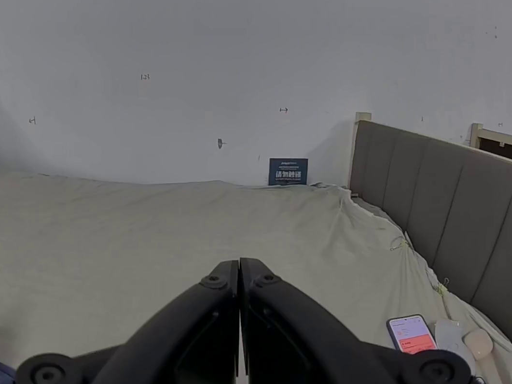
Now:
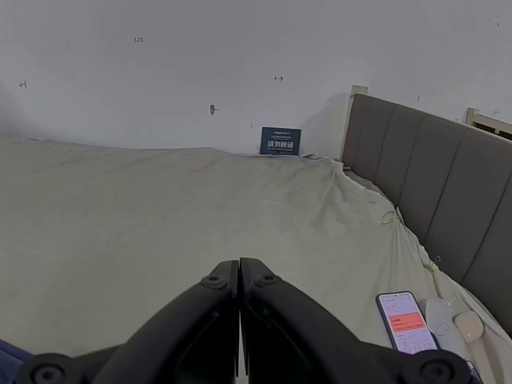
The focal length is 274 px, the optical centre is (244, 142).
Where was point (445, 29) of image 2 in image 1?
[443, 47]
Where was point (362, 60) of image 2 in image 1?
[364, 86]
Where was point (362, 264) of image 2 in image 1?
[372, 291]
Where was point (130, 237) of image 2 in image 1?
[144, 274]
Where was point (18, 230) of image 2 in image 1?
[33, 266]
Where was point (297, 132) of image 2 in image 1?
[305, 161]
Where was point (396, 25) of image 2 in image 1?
[395, 49]
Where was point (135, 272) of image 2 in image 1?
[151, 307]
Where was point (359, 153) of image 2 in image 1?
[366, 180]
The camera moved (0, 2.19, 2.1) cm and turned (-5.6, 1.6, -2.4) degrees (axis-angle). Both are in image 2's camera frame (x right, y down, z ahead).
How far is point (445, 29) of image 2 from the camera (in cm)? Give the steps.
Match in image 1: (443, 47)
Lens distortion: too large to triangulate
Depth ≈ 109.1 cm
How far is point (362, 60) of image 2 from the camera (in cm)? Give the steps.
Match in image 1: (364, 86)
Lens distortion: too large to triangulate
Depth ≈ 113.2 cm
